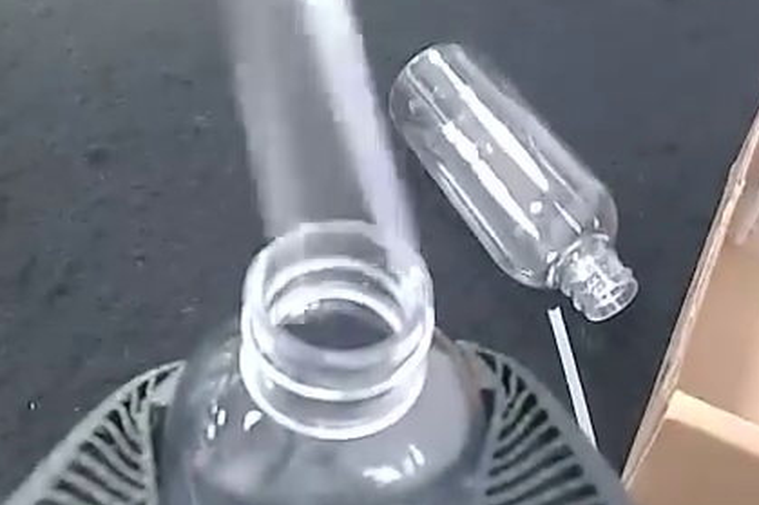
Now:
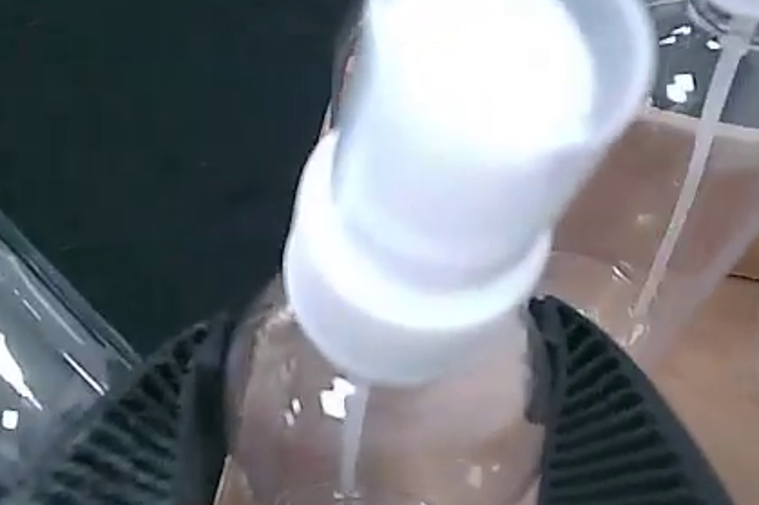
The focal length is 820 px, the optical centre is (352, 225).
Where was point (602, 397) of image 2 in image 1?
on the gripper
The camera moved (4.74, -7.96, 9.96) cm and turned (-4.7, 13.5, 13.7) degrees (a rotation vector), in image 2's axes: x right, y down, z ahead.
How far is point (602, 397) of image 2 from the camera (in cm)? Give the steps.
In image 1: it moves with the camera, so can't triangulate
Estimated depth ~ 10.5 cm
